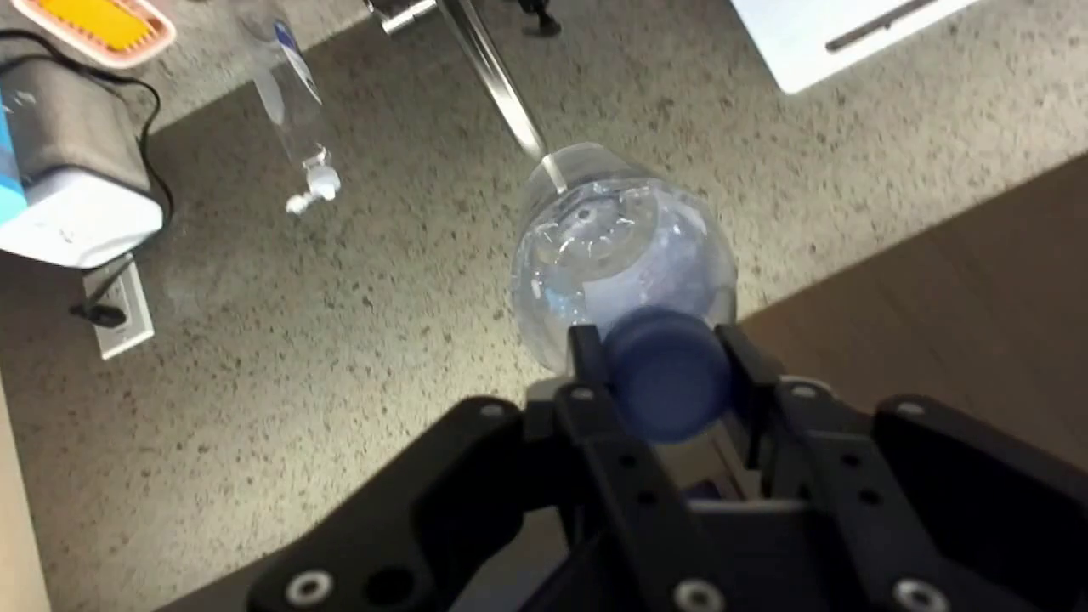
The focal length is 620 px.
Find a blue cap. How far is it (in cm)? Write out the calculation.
Pixel: (666, 358)
Edge pixels: (656, 307), (684, 440)
Size in the image = √((684 - 656)² + (440 - 307)²) = 136 px
Real size ≈ 3.3 cm
Depth = focal length · real size / size in the image = 620 · 3.3 / 136 = 15.0 cm
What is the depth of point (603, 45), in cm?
121.8
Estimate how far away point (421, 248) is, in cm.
118.3
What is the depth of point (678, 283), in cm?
17.4
